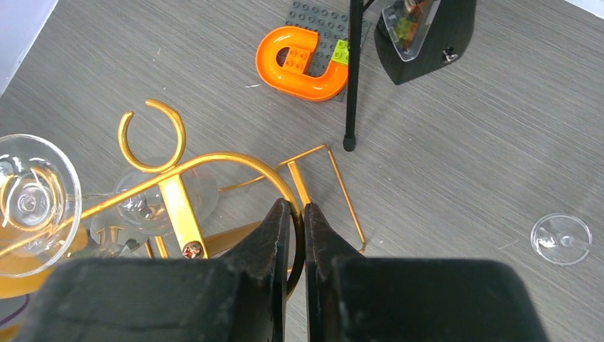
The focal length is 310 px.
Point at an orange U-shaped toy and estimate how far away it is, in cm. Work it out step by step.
Pixel: (285, 78)
Edges: (292, 95), (313, 31)
Size in pixels = sqrt((313 - 292)**2 + (95 - 31)**2) = 67 px
Actual size ~ 9.9 cm
Depth = focal length * actual size / size in pixels = 310 * 9.9 / 67 = 45.8 cm
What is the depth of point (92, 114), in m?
0.548
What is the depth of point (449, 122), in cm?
43.5
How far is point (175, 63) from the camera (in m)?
0.522
